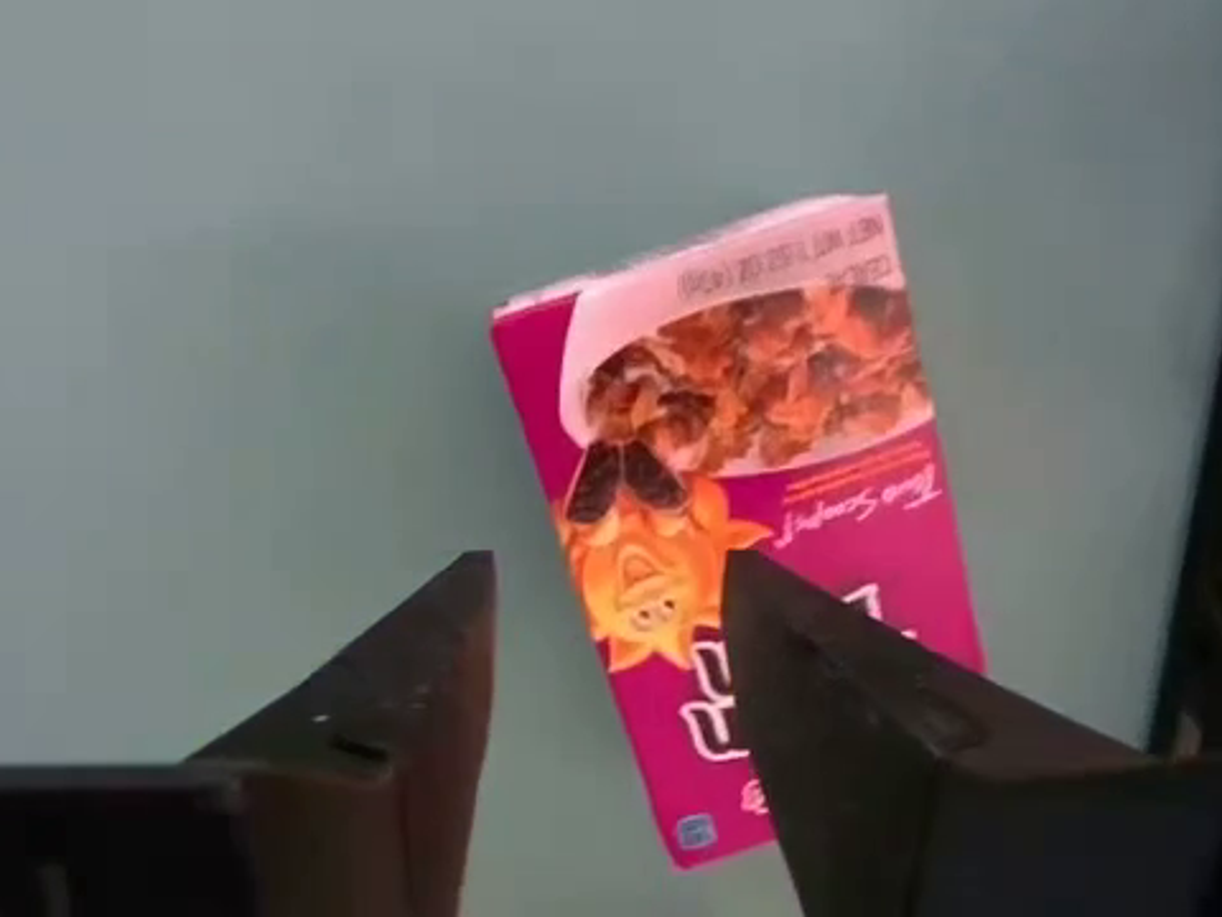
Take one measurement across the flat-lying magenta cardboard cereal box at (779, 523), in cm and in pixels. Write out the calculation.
Actual size ≈ 7.3 cm
Edge pixels: (575, 591), (945, 468)
Size in the image = √((945 - 575)² + (591 - 468)²) = 390 px
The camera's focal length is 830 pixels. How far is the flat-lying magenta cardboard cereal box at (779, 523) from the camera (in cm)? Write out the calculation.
Depth = focal length × actual size / size in the image = 830 × 7.3 / 390 = 15.5 cm
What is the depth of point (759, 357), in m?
0.145
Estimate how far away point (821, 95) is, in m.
0.177
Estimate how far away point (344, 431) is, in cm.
19.0
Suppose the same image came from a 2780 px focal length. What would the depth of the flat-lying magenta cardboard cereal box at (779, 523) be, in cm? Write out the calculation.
Depth = focal length × actual size / size in the image = 2780 × 7.3 / 390 = 52.0 cm
